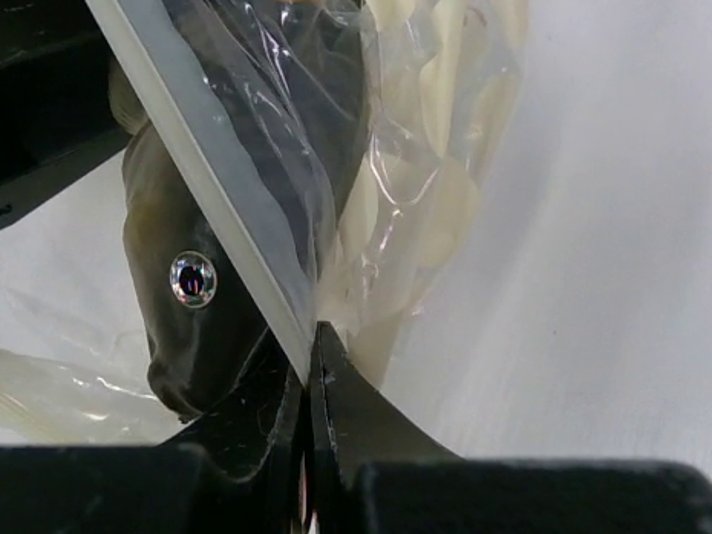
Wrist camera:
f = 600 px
depth of the shiny eye at x=193, y=277
Give it in millimeters. 120mm
From the camera's viewpoint, is the point at x=195, y=505 closer in than the point at x=46, y=219? yes
From this vantage point, how far off is the point at x=576, y=416 (millimeters)? 205mm
How far is the point at x=92, y=144 from me, looking through this camera (millimeters)? 142mm
Camera distance of the point at x=97, y=312 (millimeters)? 249mm
Can you measure the shiny eye at x=193, y=277 to the point at x=515, y=381 (millimeters)? 132mm
Depth to the point at x=515, y=381, please. Give it in millimeters. 212mm
